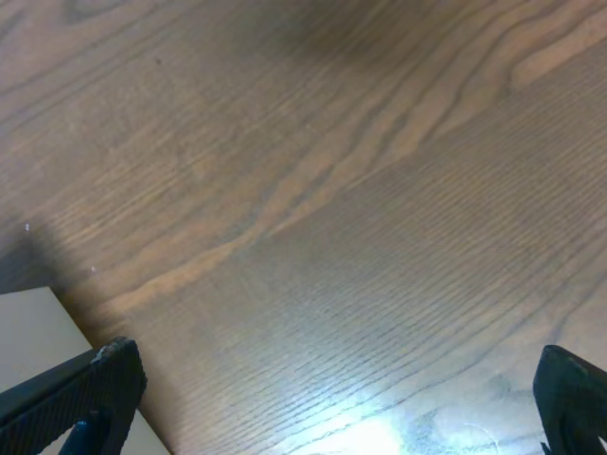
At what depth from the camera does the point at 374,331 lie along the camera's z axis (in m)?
0.320

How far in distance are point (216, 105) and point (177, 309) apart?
17.2 centimetres

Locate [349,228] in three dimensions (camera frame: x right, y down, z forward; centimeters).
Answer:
(3.7, 0.1, 32.4)

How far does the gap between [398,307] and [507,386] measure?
101mm

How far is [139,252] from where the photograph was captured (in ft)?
1.168

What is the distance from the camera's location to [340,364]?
325mm

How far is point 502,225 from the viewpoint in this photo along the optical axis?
0.994ft

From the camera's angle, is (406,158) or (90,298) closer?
(406,158)

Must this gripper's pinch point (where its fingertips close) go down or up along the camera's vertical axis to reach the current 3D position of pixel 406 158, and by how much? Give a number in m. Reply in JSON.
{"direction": "up", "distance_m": 0.088}

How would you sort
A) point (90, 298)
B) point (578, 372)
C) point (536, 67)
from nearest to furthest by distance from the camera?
point (578, 372) < point (536, 67) < point (90, 298)

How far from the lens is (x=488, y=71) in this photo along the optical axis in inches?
12.01

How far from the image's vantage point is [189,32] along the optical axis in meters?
0.348

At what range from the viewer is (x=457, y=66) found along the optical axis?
1.015ft

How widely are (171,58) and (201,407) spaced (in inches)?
11.52

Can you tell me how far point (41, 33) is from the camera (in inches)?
14.67

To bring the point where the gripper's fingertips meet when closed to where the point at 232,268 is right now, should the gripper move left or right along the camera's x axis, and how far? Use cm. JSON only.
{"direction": "left", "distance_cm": 6.4}

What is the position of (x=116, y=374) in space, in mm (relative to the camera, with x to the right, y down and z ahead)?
(-40, 32, 92)

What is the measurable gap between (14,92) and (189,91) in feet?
0.531

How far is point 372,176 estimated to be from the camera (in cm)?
32.1

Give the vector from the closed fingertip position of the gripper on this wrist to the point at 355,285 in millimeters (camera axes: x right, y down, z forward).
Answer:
(35, 11, 228)

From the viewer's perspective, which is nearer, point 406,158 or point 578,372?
point 578,372

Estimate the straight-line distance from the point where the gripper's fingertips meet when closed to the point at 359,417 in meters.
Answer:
0.258

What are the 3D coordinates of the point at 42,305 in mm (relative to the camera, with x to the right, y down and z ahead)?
(-213, 64, 350)

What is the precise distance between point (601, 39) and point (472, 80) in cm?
9.9

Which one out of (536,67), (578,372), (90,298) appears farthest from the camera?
(90,298)

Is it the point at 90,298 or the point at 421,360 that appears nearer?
the point at 421,360

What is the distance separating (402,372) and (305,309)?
0.091 metres
